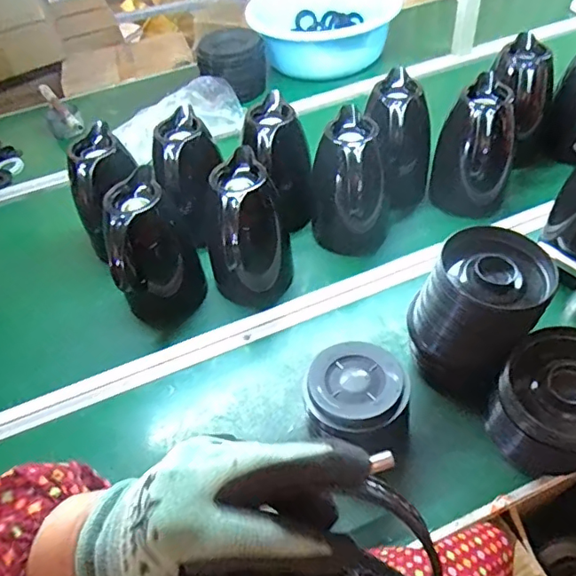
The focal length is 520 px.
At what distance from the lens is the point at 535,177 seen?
954mm

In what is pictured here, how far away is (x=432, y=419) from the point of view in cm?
66.0

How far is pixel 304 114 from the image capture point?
3.801ft

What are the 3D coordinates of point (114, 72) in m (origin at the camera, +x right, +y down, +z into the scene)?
(-0.560, -0.698, 1.666)

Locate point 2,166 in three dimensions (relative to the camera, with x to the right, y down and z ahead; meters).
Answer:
(-0.592, -0.252, 1.067)

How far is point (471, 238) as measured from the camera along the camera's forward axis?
0.59m

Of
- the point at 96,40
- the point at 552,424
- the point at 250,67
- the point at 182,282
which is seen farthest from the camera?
the point at 96,40

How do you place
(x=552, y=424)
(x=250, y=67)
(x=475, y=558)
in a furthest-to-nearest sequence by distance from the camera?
(x=250, y=67), (x=552, y=424), (x=475, y=558)

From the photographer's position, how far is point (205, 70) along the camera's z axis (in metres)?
1.21

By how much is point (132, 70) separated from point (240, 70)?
611 mm

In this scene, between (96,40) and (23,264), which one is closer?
(23,264)

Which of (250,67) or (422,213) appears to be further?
(250,67)

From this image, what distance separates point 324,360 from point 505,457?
241 millimetres

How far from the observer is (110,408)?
716 millimetres

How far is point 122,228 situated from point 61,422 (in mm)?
272

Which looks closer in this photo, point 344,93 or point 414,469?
point 414,469

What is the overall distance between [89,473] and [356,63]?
1169 mm

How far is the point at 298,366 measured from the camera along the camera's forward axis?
0.73 meters

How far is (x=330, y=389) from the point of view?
61.0cm

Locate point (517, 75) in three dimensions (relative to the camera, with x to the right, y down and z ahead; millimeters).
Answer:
(380, -351, 863)

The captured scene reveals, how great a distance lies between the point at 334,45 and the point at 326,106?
0.534 feet

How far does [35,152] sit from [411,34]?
0.96 m

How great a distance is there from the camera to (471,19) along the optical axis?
125.1cm
